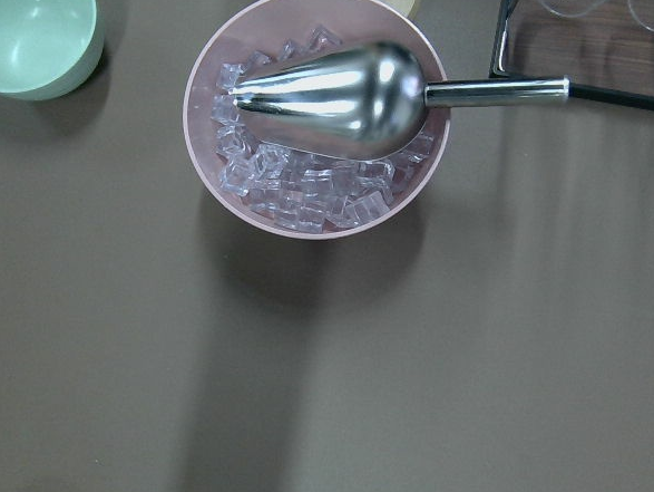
[request] Estimate how far from the lens point (382, 48) is. Use m.
[reply] 0.368
[request] Please report the distance between the lens and point (94, 97). Use m.
[reply] 0.496
[request] What is the direct line distance between point (77, 146) and point (109, 96)? Use m.
[reply] 0.057
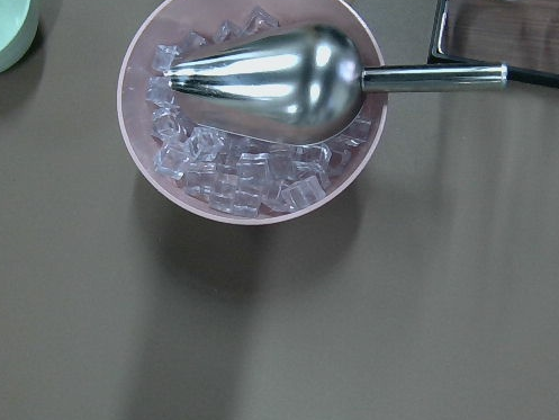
[request] Estimate how far from the lens point (380, 103) is. Use m.
[reply] 0.381
[request] Please report the distance between the lens and point (517, 399). Use m.
[reply] 0.421
[request] What is the direct line distance between point (517, 399) and point (380, 103)? Use m.
[reply] 0.265
